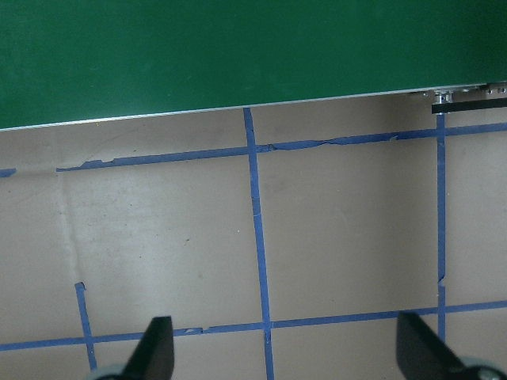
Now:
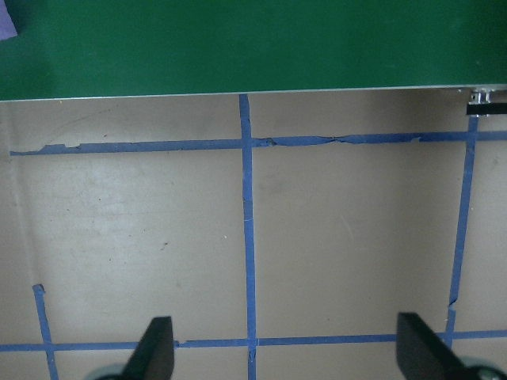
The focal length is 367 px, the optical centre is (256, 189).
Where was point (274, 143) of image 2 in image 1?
[275, 148]
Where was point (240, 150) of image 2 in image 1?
[247, 155]
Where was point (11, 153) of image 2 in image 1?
[57, 169]
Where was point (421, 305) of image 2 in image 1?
[414, 282]
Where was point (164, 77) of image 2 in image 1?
[184, 97]
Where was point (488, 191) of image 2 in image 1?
[460, 178]
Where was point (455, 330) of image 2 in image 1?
[447, 304]
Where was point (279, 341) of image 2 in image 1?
[290, 323]
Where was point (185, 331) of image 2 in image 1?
[208, 318]
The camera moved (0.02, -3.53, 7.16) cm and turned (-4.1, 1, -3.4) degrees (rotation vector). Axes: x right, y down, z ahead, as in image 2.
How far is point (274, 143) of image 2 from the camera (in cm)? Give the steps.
Match in image 1: (275, 148)
Lens distortion: small
Corrected for the turn = (275, 148) rotated by (4.1, -1, 3.4) degrees = (272, 122)
Disparity in y = 122 − 143 = -21 px
Pixels from centre = 122 − 189 = -67 px
Depth = (focal length × move down − pixels from centre × move ahead) / disparity = (367 × (-3.53) − (-67) × 7.16) / (-21) = (-1295.51 − (-479.72)) / (-21) = -815.79 / (-21) = 38.8 cm
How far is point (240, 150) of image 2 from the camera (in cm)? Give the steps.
Match in image 1: (247, 155)
Lens distortion: small
Corrected for the turn = (247, 155) rotated by (4.1, -1, 3.4) degrees = (243, 128)
Disparity in y = 128 − 150 = -22 px
Pixels from centre = 128 − 189 = -61 px
Depth = (focal length × move down − pixels from centre × move ahead) / disparity = (367 × (-3.53) − (-61) × 7.16) / (-22) = (-1295.51 − (-436.76)) / (-22) = -858.75 / (-22) = 39.0 cm
